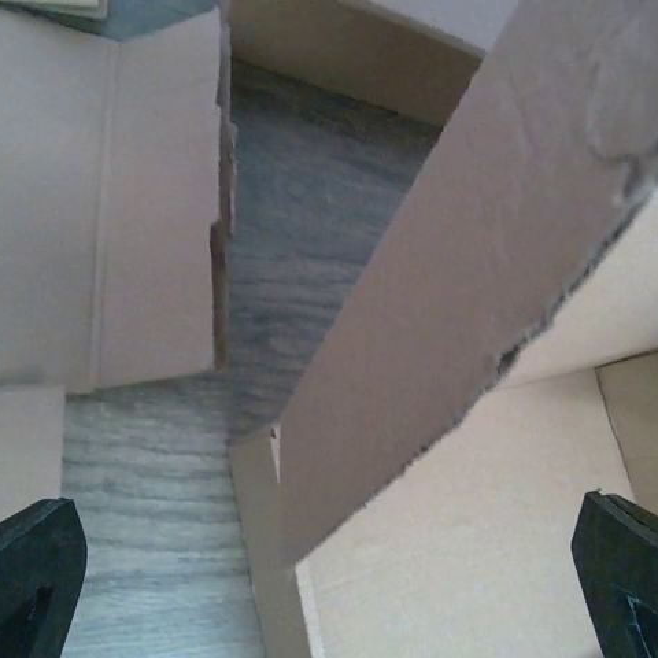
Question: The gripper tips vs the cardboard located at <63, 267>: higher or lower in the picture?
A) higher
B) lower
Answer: B

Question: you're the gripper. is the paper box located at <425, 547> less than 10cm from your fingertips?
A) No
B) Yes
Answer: A

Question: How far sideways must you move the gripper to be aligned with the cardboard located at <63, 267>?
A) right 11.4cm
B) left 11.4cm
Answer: B

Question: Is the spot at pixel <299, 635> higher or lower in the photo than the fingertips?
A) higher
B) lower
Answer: B

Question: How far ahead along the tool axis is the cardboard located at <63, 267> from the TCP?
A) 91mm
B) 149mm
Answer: B

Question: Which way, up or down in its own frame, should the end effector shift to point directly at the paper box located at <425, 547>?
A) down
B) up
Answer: A

